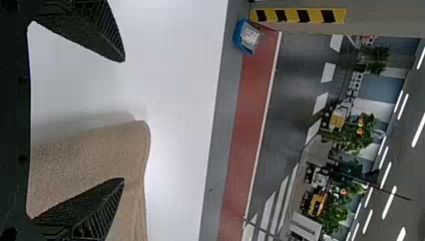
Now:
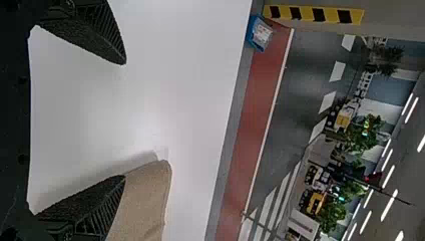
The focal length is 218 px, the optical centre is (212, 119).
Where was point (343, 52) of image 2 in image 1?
[332, 53]
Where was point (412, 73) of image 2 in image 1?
[400, 71]
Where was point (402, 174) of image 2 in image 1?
[399, 170]
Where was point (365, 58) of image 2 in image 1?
[354, 58]
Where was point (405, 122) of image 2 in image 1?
[398, 118]
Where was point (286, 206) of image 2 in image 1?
[287, 210]
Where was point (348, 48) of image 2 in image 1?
[336, 49]
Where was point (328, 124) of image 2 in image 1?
[323, 124]
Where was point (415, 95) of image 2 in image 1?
[405, 92]
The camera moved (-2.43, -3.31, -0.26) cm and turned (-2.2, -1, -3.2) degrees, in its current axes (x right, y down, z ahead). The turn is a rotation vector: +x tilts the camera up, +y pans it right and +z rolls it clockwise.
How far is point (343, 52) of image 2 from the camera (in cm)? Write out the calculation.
In image 1: (332, 53)
Lens distortion: small
Without the rotation = (332, 53) rotated by (2.2, 1, 3.2) degrees = (342, 50)
Shift in y = 50 − 52 = -2 px, too small to triangulate
Estimated depth ≈ 605.5 cm
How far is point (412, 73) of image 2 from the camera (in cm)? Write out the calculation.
In image 1: (400, 71)
Lens distortion: small
Without the rotation = (400, 71) rotated by (2.2, 1, 3.2) degrees = (411, 72)
Shift in x = 411 − 412 = -1 px, too small to triangulate
Estimated depth ≈ 881.7 cm
